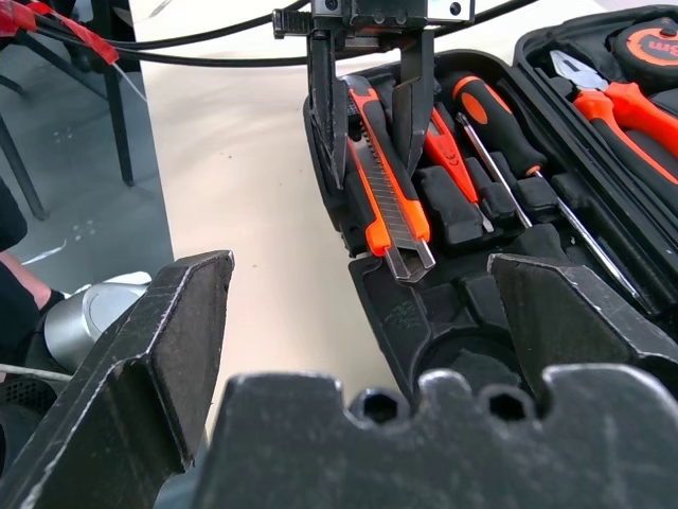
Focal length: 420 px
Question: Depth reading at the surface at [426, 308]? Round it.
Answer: 20 cm.

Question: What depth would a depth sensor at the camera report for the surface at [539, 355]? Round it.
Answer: 8 cm.

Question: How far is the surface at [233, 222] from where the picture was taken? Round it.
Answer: 26 cm.

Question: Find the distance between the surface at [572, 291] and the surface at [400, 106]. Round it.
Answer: 18 cm.

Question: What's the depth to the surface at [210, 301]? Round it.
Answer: 9 cm.

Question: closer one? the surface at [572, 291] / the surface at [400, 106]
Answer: The surface at [572, 291].

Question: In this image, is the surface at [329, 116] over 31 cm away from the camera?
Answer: No.

